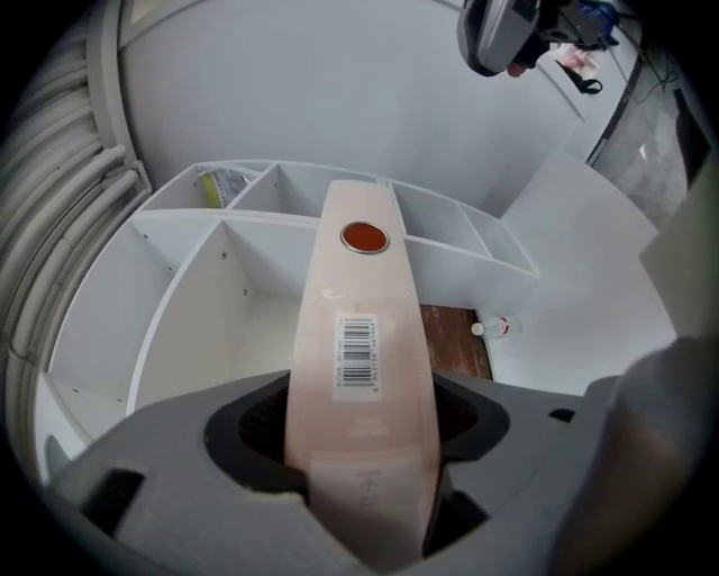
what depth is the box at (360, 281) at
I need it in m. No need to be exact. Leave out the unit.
0.11

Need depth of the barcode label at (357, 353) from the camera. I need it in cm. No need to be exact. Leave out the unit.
9

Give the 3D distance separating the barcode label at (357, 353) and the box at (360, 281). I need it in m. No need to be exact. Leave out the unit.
0.04

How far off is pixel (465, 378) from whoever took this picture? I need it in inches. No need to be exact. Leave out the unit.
3

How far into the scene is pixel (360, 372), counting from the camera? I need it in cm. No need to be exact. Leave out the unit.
8

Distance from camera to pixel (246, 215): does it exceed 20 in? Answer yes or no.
No

